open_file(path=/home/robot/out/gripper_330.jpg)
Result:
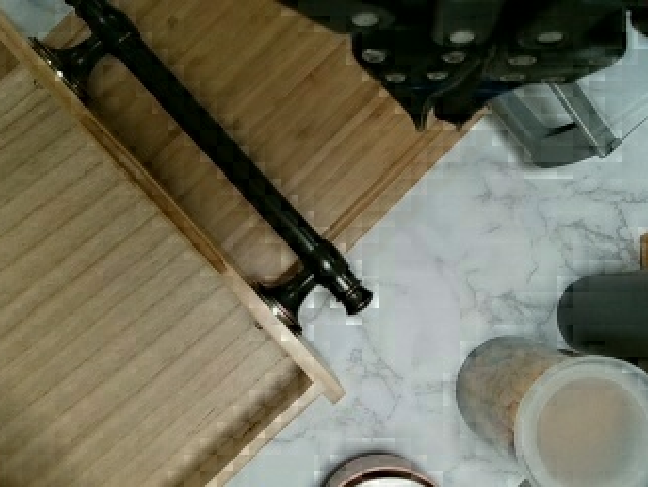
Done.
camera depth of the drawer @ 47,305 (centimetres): 49.6
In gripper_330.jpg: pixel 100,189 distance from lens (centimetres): 50.3
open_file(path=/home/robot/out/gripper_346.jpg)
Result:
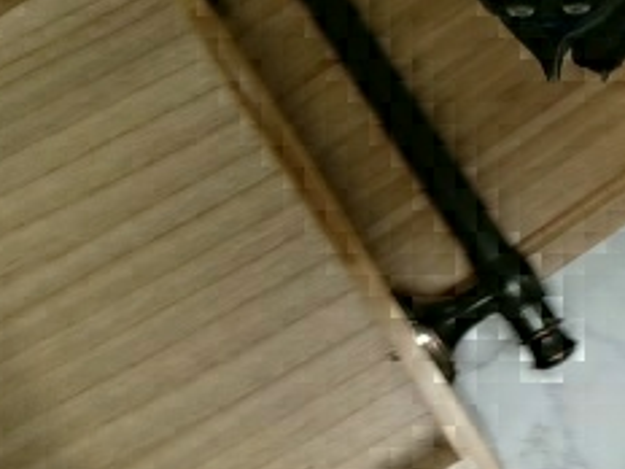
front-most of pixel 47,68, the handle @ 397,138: handle @ 397,138
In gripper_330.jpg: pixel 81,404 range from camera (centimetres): 49.6
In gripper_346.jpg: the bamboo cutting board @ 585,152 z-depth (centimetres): 44.3
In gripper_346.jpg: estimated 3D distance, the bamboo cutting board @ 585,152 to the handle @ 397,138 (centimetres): 11.4
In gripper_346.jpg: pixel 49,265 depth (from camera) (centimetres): 48.8
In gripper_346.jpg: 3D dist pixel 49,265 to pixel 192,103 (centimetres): 12.0
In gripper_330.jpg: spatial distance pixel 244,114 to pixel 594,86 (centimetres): 27.6
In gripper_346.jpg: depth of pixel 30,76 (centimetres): 49.8
